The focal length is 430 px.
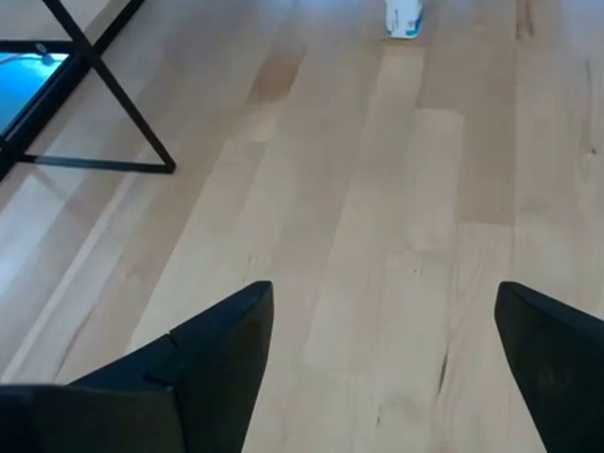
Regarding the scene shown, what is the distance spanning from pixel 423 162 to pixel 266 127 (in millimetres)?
168

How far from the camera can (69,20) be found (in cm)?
32.0

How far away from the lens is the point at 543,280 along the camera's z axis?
0.973 feet

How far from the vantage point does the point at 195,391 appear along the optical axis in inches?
2.75

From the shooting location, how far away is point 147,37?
1.978 feet

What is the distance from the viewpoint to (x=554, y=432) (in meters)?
0.076

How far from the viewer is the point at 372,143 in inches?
16.04

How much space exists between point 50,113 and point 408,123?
0.428 m

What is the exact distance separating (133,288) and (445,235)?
0.867 feet

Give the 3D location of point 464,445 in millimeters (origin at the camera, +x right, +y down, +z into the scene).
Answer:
(100, 135, 252)

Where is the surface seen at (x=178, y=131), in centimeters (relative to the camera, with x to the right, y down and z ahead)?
(-13.2, -10.2, 47.9)

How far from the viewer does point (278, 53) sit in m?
0.521

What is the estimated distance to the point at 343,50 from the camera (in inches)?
19.63

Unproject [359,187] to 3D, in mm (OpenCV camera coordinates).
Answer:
(52, -35, 382)

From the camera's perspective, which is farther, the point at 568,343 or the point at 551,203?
the point at 551,203

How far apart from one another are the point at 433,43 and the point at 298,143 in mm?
201

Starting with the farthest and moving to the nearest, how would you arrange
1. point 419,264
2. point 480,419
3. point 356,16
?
point 356,16, point 419,264, point 480,419

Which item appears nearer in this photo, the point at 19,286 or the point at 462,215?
the point at 462,215

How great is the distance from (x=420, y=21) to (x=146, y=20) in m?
0.389

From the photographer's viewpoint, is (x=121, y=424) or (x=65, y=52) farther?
(x=65, y=52)

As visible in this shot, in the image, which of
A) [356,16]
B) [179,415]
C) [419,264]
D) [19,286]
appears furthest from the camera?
[356,16]

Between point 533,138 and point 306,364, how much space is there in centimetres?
27.9

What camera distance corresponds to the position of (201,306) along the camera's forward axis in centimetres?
35.0
